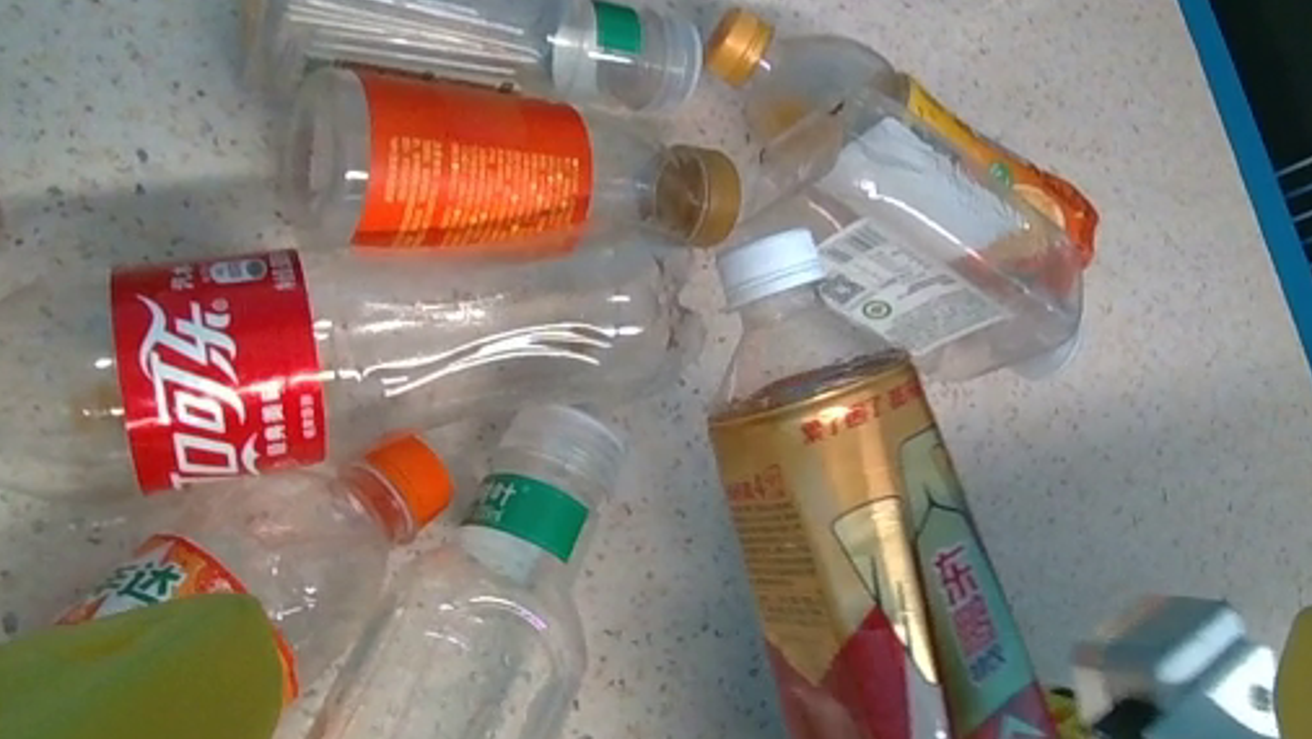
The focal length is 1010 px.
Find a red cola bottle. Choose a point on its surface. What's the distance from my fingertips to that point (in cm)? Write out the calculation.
Where the fingertips would meet: pixel (773, 652), depth ≈ 9.3 cm
Red cola bottle: pixel (219, 390), depth ≈ 25.2 cm
Forward = object depth - fingertip depth = 25.2 - 9.3 = 15.9 cm
Right of the fingertips ≈ -13.7 cm
Down from the fingertips ≈ -0.7 cm
Straight-line distance = √(forward² + right² + down²) = √(15.9² + (-13.7)² + (-0.7)²) = 21.0 cm
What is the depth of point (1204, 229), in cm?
65.7
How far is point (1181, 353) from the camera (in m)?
0.60
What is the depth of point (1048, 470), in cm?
50.0
